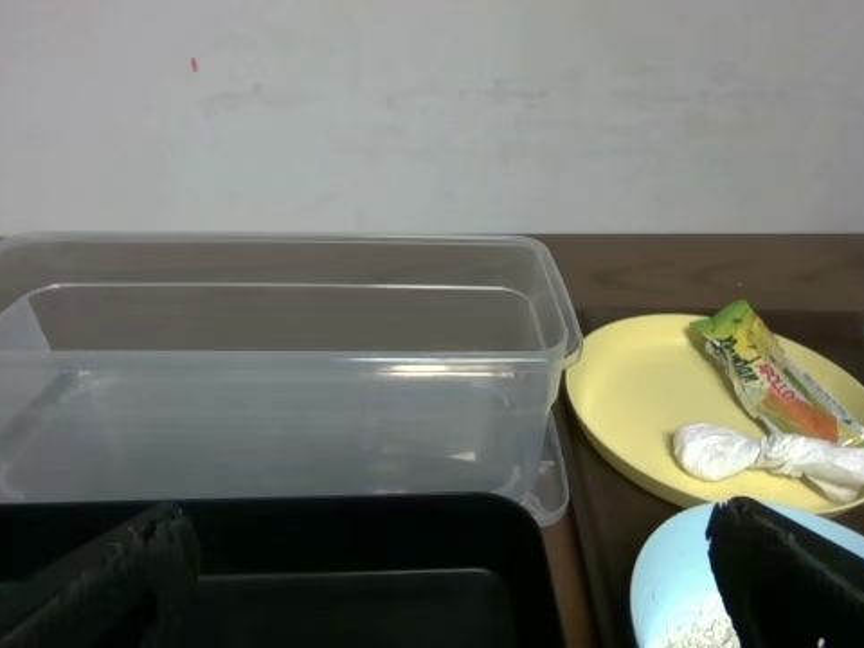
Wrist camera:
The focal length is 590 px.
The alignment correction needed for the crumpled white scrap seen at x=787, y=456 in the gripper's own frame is 7 in right and 5 in down.
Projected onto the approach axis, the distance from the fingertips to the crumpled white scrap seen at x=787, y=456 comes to 7 in.
